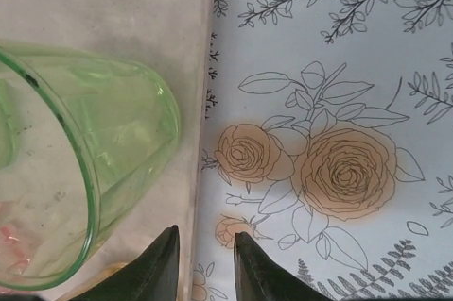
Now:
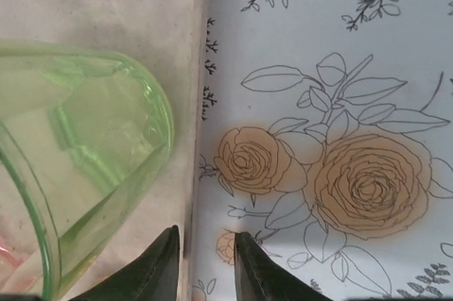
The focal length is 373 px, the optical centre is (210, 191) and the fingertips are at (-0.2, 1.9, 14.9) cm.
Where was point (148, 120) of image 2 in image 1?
[158, 116]
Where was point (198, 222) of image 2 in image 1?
[200, 209]
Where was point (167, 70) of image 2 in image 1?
[176, 75]
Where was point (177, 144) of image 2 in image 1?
[183, 139]
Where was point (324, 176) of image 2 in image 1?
[309, 166]
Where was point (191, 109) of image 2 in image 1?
[196, 108]
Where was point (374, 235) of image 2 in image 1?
[351, 216]
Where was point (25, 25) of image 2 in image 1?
[52, 37]
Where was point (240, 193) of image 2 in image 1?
[237, 182]
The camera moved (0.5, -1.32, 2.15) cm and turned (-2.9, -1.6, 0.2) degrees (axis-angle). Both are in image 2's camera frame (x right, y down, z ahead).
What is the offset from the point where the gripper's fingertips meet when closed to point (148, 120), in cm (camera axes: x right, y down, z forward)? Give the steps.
Same point in image 1: (158, 116)
Lens distortion: small
Corrected for the turn = (158, 116) rotated by (2.9, 1.6, -0.2) degrees = (168, 97)
Disparity in y = 97 − 120 = -23 px
Pixels from centre = 97 − 191 = -94 px
Depth = (focal length × move down − pixels from centre × move ahead) / disparity = (373 × (-1.32) − (-94) × 2.15) / (-23) = (-492.36 − (-202.1)) / (-23) = -290.26 / (-23) = 12.6 cm
Right of the camera = (x − centre x) × depth / focal length = (148 − 210) × 12.6 / 373 = -2.1 cm
Down from the camera = (y − centre y) × depth / focal length = (120 − 191) × 12.6 / 373 = -2.4 cm
From the fingertips = (right, down, depth) − fingertips = (-2.1, -2.4, 12.6) − (-0.2, 1.9, 14.9) = (-1.9, -4.3, -2.3) cm
Between the fingers? no
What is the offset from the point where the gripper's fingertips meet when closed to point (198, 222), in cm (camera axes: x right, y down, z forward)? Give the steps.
Same point in image 1: (200, 209)
Lens distortion: small
Corrected for the turn = (200, 209) rotated by (2.9, 1.6, -0.2) degrees = (210, 190)
Disparity in y = 190 − 222 = -32 px
Pixels from centre = 190 − 191 = -1 px
Depth = (focal length × move down − pixels from centre × move ahead) / disparity = (373 × (-1.32) − (-1) × 2.15) / (-32) = (-492.36 − (-2.15)) / (-32) = -490.21 / (-32) = 15.3 cm
Right of the camera = (x − centre x) × depth / focal length = (198 − 210) × 15.3 / 373 = -0.5 cm
Down from the camera = (y − centre y) × depth / focal length = (222 − 191) × 15.3 / 373 = 1.3 cm
From the fingertips = (right, down, depth) − fingertips = (-0.5, 1.3, 15.3) − (-0.2, 1.9, 14.9) = (-0.3, -0.6, 0.4) cm
Between the fingers? maybe
